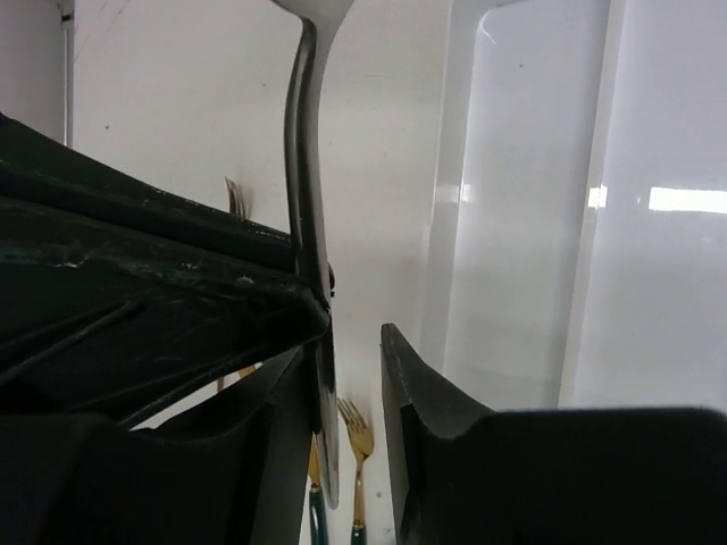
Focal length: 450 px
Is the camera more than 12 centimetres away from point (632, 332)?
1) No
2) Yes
2)
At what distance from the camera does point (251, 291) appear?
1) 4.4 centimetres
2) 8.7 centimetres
2)
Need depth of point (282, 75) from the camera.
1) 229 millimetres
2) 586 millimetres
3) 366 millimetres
3)
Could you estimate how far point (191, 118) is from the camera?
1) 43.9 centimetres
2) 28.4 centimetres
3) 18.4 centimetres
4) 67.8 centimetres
1)
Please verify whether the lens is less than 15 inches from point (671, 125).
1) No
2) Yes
2)
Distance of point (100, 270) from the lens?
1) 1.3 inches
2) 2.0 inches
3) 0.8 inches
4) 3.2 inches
4)
